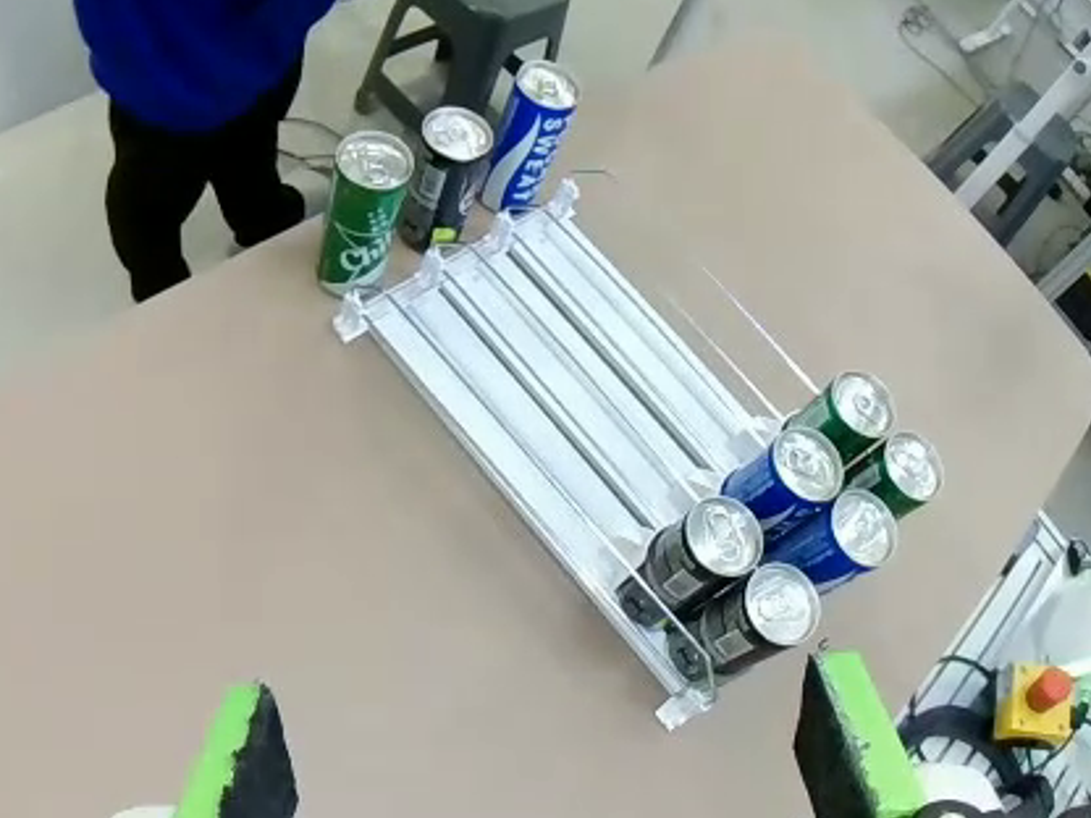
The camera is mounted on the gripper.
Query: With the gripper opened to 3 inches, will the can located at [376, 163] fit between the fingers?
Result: Yes
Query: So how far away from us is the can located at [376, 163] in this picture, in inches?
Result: About 24 inches.
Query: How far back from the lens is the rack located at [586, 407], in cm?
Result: 71 centimetres from the camera.
